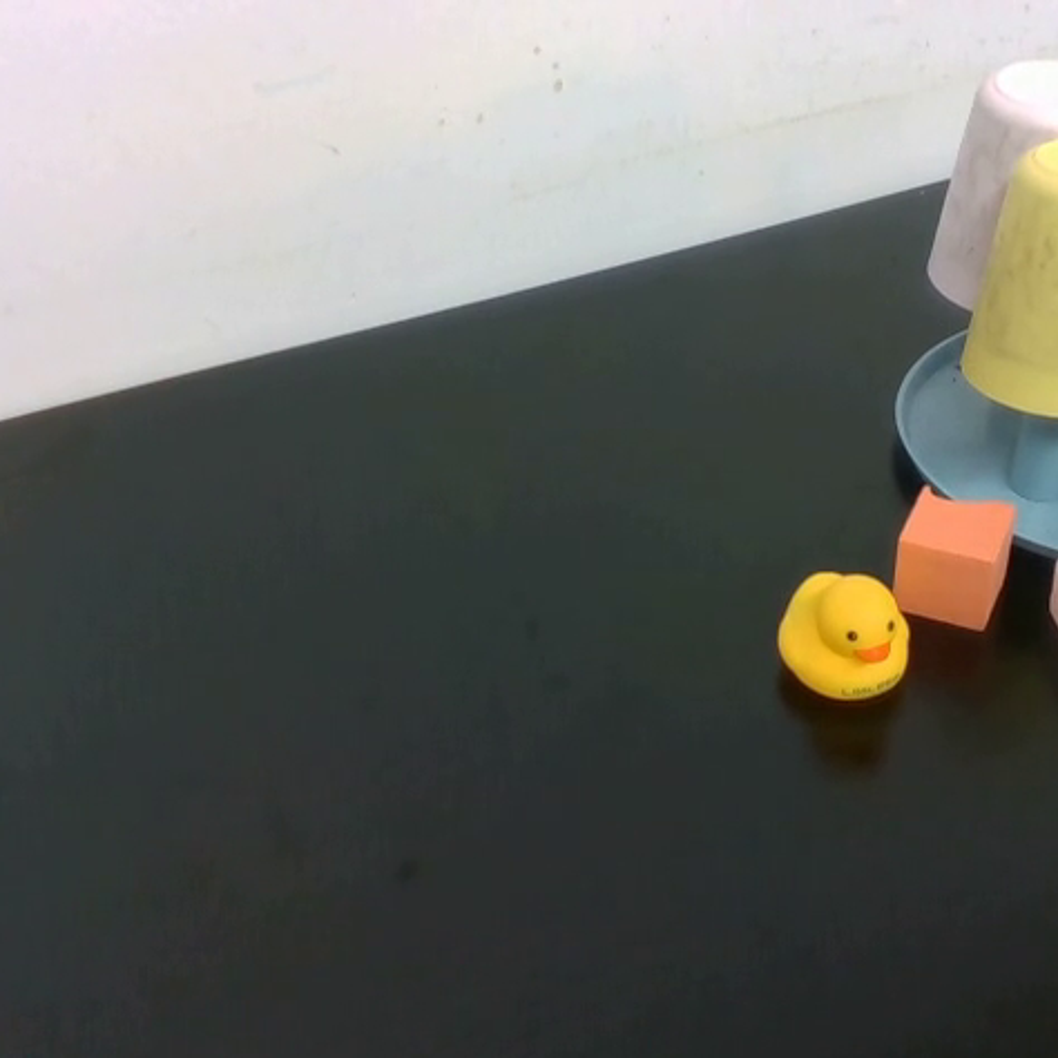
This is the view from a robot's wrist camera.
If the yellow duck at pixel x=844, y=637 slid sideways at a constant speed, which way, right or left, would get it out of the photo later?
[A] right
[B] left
[B] left
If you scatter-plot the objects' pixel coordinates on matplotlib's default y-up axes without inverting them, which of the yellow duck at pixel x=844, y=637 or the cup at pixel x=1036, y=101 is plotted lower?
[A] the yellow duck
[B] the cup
[B] the cup
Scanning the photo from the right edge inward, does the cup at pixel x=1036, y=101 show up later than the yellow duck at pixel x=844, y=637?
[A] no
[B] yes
[A] no
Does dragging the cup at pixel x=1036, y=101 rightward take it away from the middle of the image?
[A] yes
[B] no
[A] yes
